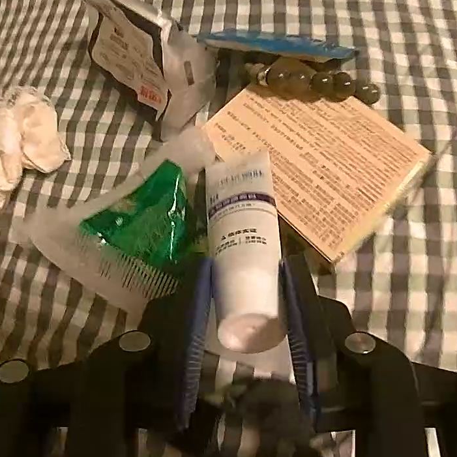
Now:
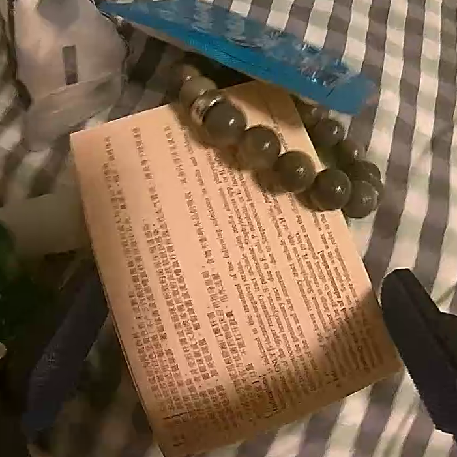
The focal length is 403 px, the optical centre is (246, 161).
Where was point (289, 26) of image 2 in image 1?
[301, 29]
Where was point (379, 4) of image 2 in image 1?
[351, 0]
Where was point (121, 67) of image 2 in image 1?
[213, 72]
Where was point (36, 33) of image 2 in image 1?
[170, 56]
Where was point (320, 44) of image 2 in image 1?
[323, 34]
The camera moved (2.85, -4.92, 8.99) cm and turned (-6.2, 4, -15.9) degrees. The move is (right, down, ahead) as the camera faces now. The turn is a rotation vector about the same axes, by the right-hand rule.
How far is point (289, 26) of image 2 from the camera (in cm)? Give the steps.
In image 1: (301, 29)
Lens distortion: too large to triangulate
Estimated depth ≈ 17.1 cm
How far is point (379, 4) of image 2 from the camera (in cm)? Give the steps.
In image 1: (351, 0)
Lens distortion: too large to triangulate
Estimated depth ≈ 17.7 cm
